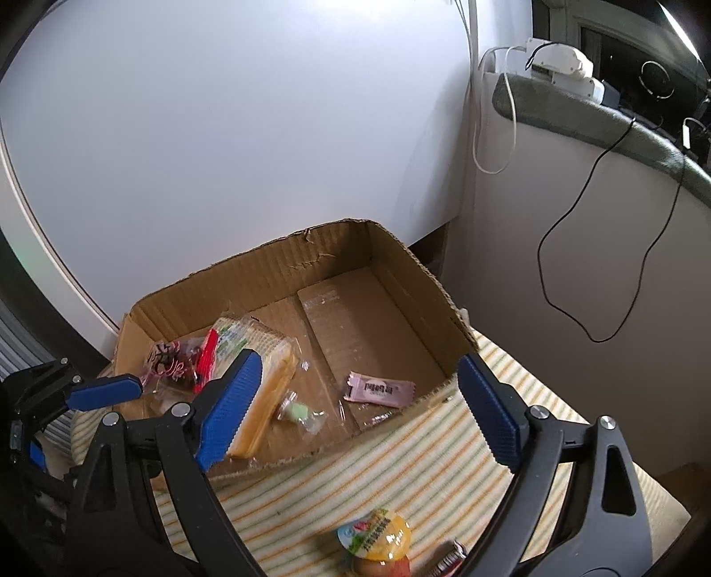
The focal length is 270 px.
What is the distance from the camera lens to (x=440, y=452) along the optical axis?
0.156m

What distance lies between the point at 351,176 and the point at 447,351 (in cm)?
24.9

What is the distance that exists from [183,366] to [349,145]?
292mm

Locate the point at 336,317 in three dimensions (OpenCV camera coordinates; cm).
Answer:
(-1.6, 3.2, 23.9)

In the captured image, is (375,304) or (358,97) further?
(358,97)

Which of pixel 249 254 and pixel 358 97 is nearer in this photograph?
pixel 249 254

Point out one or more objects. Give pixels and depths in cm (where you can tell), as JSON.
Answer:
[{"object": "pale cracker pack", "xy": [275, 377], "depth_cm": 17.6}, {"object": "jelly cup", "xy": [376, 535]}, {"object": "cardboard box", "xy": [445, 311], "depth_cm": 17.3}, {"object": "pink sachet", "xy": [380, 389], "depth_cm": 18.5}, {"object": "small green sweet", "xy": [299, 413], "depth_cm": 17.4}, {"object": "striped cloth", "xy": [356, 480], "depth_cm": 14.9}]

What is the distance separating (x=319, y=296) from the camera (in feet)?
0.842

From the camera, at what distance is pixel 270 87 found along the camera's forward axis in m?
0.209

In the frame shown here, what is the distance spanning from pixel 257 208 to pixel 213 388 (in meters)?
0.239

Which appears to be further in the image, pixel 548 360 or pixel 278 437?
pixel 548 360

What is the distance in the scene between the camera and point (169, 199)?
0.210 m

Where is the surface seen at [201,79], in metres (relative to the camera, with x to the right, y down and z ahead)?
(-0.135, -0.176, 0.163)

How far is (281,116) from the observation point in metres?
0.235

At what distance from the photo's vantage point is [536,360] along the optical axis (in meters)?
0.488

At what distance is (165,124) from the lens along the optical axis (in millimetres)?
167

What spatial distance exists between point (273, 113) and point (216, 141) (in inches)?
2.48

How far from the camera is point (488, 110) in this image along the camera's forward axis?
0.354 metres
